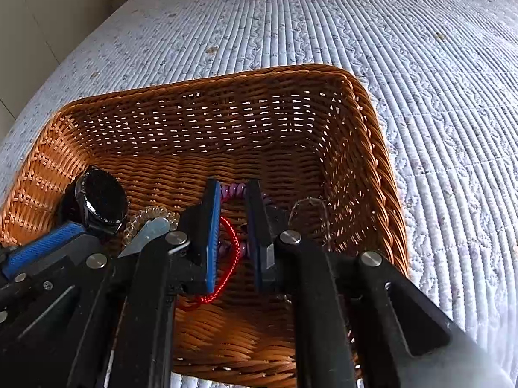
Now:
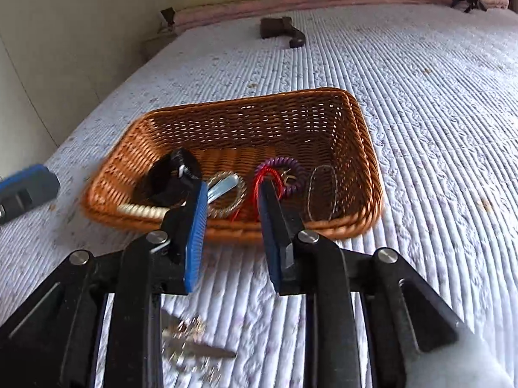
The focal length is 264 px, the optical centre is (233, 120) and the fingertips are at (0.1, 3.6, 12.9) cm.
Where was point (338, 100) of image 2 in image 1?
[333, 87]
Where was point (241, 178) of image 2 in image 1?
[174, 223]
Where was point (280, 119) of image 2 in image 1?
[241, 114]
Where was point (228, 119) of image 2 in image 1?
[164, 114]
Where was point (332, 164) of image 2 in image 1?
[322, 194]
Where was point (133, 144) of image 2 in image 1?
[47, 155]
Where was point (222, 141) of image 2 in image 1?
[160, 144]
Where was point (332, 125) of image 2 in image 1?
[324, 125]
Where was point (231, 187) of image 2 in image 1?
[160, 234]
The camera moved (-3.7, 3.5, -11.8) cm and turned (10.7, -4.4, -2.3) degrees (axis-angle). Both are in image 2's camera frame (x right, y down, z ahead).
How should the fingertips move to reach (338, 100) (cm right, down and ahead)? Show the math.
Match in image 1: (333, 87)
Lens distortion: small
Without the rotation = (333, 87) rotated by (-10.7, 4.4, 2.3) degrees = (357, 141)
Parallax in y = 141 − 100 = 41 px
Pixels from centre = 141 − 120 = 21 px
Depth = (focal length × move down − pixels from centre × move ahead) ÷ parallax = (264 × 3.5 − 21 × (-11.8)) ÷ 41 = (924 − (-247.8)) ÷ 41 = 1171.8 ÷ 41 = 28.6 cm
Right of the camera ≈ 12.0 cm
Down from the camera ≈ -2.3 cm
From the fingertips = (right, down, depth) − fingertips = (12.0, -2.3, 28.6) − (0.1, 3.6, 12.9) = (11.9, -5.9, 15.7) cm
Would closing now pinch that exact spot? no
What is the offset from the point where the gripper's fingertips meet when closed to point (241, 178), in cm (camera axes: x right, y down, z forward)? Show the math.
Match in image 1: (174, 223)
Lens distortion: small
Without the rotation = (174, 223) rotated by (-10.7, 4.4, 2.3) degrees = (185, 280)
Parallax in y = 280 − 178 = 102 px
Pixels from centre = 280 − 120 = 160 px
Depth = (focal length × move down − pixels from centre × move ahead) ÷ parallax = (264 × 3.5 − 160 × (-11.8)) ÷ 102 = (924 − (-1888)) ÷ 102 = 2812 ÷ 102 = 27.6 cm
Right of the camera ≈ 0.8 cm
Down from the camera ≈ 6.2 cm
From the fingertips = (right, down, depth) − fingertips = (0.8, 6.2, 27.6) − (0.1, 3.6, 12.9) = (0.7, 2.6, 14.7) cm
Would closing now pinch that exact spot? no
